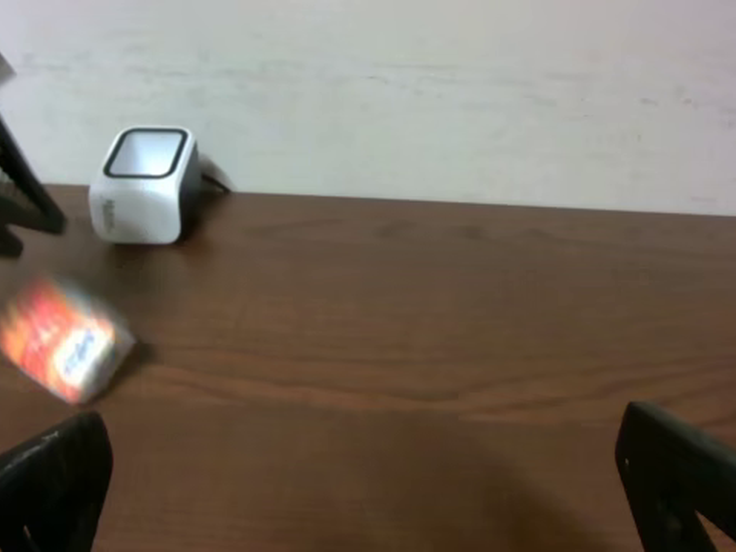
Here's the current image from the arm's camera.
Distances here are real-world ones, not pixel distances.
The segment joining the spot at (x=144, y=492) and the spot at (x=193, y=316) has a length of 15.8 centimetres.
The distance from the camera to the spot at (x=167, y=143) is 51.1 centimetres.
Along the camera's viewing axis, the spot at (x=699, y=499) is 7.4 centimetres out.
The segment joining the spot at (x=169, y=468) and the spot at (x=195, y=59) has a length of 43.9 centimetres.
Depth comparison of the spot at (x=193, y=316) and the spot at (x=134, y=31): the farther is the spot at (x=134, y=31).
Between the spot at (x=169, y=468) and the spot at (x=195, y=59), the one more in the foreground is the spot at (x=169, y=468).
